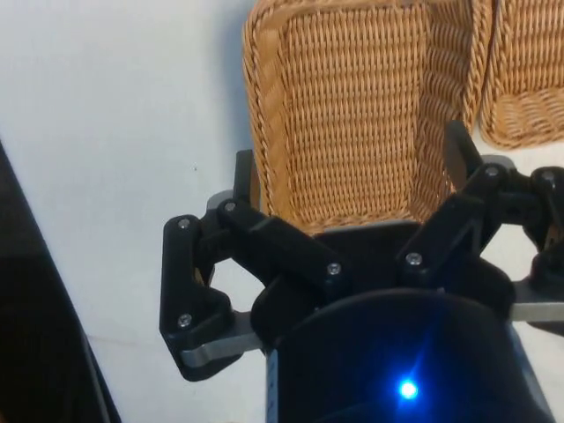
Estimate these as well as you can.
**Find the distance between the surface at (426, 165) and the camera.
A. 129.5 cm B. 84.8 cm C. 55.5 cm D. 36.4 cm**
C.

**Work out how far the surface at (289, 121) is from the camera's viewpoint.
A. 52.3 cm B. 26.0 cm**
A.

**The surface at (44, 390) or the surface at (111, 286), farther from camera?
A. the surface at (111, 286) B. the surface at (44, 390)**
B.

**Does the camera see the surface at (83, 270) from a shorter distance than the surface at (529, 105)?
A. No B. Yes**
A.

